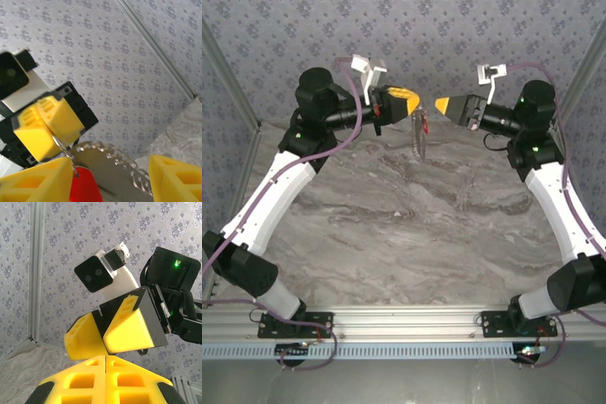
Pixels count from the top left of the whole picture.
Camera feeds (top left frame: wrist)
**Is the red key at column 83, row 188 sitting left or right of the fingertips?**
left

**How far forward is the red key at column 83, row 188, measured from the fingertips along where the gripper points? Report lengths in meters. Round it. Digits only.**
0.01

